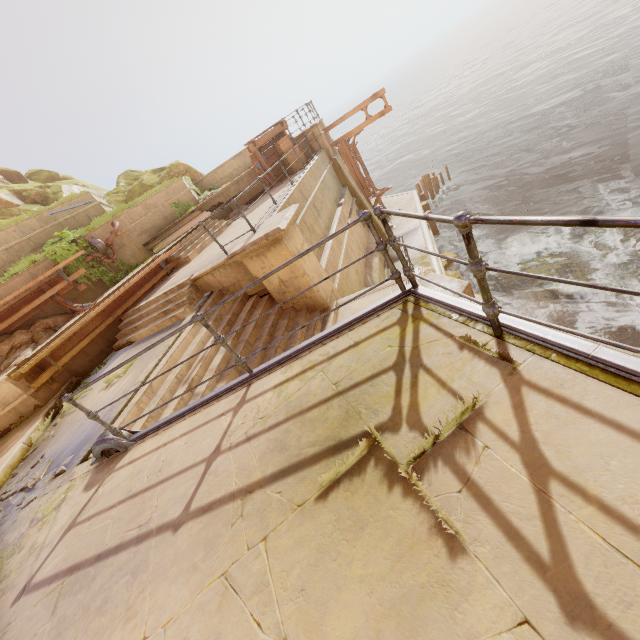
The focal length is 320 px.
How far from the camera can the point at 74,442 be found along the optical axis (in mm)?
5535

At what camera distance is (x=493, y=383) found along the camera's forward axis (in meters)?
2.16

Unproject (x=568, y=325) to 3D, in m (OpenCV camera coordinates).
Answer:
(7.92, 0.18, 10.20)

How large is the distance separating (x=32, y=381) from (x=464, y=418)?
9.84 metres

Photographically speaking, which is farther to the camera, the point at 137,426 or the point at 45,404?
the point at 45,404

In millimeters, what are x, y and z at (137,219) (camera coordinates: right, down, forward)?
(-7628, -4201, 13375)

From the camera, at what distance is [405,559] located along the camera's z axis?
65.7 inches

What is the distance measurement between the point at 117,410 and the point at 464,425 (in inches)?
226

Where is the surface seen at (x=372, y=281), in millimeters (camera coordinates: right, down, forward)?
(2217, -1626, 13516)

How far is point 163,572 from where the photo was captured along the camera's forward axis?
242cm

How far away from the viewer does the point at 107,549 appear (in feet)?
9.70

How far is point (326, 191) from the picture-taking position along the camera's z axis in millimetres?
13703

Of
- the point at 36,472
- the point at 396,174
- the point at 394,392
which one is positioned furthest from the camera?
the point at 396,174

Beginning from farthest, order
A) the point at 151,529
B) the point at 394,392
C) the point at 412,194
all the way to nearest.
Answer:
the point at 412,194 → the point at 151,529 → the point at 394,392

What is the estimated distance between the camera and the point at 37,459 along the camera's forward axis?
5.88m

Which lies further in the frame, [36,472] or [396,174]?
[396,174]

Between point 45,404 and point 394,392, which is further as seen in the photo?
point 45,404

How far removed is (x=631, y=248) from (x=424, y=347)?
13.4 m

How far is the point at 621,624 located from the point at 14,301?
542 inches

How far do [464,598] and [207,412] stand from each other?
3.15m

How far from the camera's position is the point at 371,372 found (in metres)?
2.87

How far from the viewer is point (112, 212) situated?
1334cm

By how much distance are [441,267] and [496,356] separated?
13266mm
